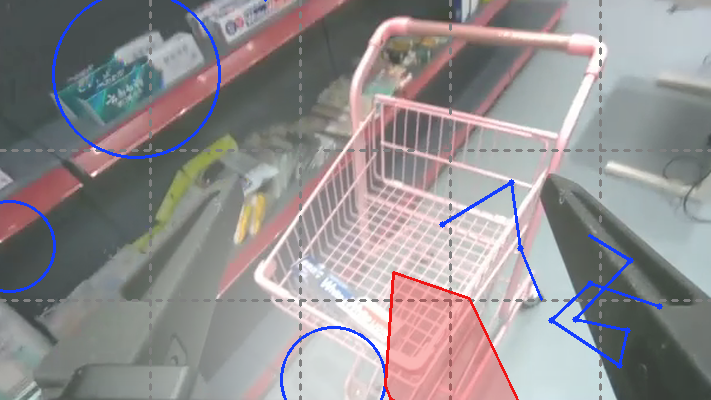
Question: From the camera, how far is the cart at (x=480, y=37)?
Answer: 0.684 m

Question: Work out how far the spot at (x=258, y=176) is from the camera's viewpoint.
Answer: 0.987 m

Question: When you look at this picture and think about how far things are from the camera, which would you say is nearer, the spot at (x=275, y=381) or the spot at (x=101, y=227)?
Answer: the spot at (x=101, y=227)

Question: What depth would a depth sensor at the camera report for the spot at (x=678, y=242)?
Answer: 1.279 m

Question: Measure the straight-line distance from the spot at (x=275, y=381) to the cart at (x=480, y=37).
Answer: 1.130 m

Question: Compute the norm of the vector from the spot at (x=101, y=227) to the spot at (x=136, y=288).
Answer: 1.079 m

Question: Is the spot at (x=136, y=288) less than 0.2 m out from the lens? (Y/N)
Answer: Y

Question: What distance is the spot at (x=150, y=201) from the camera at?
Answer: 1.053 m

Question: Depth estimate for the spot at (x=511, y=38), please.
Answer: 0.657 m

